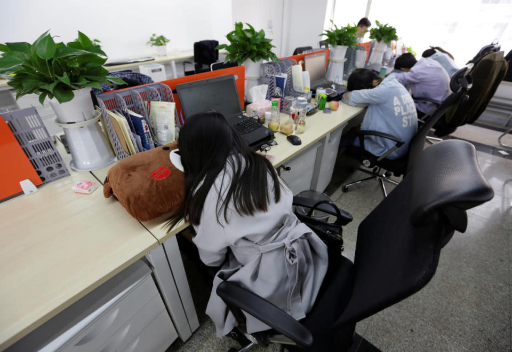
what depth is the black handbag at 1.02 m
what depth is the brown plush cushion at 0.83 m
what depth is the black laptop at (223, 104) at 1.29 m
what depth is the white ceramic planter at (87, 144) at 1.02 m
what depth is the clear bottle with liquid at (301, 115) at 1.42 m
what depth is point (247, 91) at 1.61 m
how far is the brown plush cushion at (146, 183) from the white ceramic planter at (87, 144) in real life 0.38 m
closest to cam between point (404, 120) and point (459, 287)? point (459, 287)
